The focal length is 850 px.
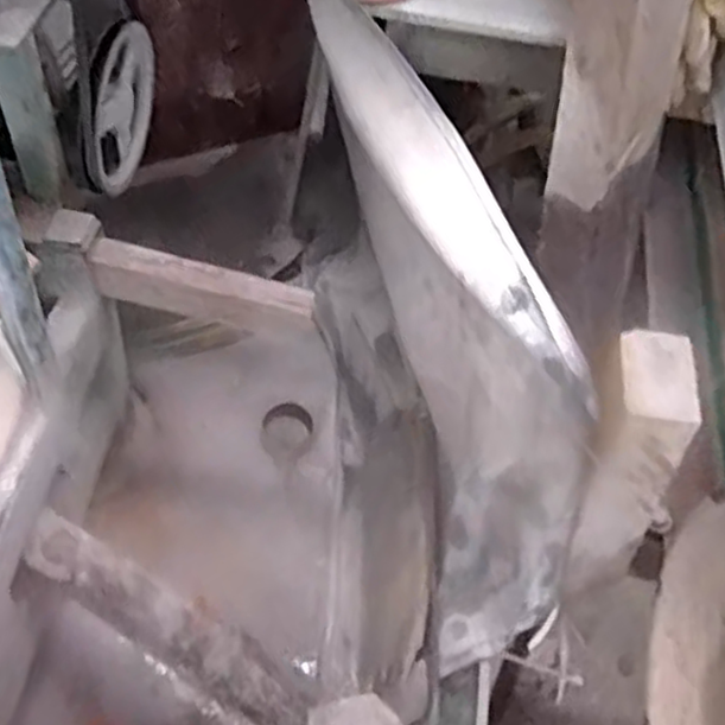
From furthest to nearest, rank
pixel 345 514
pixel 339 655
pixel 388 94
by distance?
1. pixel 345 514
2. pixel 339 655
3. pixel 388 94

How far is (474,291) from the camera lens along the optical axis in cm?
78.4

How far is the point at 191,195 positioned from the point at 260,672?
1.037 metres

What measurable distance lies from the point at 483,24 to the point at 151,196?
0.939 metres

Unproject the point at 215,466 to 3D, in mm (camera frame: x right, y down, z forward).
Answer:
(-248, 167, 1412)

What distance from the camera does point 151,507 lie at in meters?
1.382

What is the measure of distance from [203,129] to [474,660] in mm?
1137

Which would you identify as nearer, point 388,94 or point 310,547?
point 388,94

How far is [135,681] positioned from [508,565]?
1.936ft

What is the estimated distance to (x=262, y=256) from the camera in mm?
1628

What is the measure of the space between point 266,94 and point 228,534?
34.23 inches

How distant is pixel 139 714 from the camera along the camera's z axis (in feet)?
3.873

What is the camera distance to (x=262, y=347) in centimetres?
149.6

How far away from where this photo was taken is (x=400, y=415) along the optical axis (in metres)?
1.324

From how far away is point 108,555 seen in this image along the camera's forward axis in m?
0.980

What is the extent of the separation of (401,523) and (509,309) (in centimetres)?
57.0

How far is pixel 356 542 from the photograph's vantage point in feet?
4.361

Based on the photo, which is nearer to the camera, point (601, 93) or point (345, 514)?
point (601, 93)

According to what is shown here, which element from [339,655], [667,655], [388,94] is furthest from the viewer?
[339,655]

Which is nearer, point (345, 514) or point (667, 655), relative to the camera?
point (667, 655)

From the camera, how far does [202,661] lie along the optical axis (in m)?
0.906

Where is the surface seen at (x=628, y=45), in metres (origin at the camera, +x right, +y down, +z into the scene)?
(0.256, -0.311, 0.824)

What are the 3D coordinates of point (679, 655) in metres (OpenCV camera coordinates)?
(0.260, 0.240, 0.792)
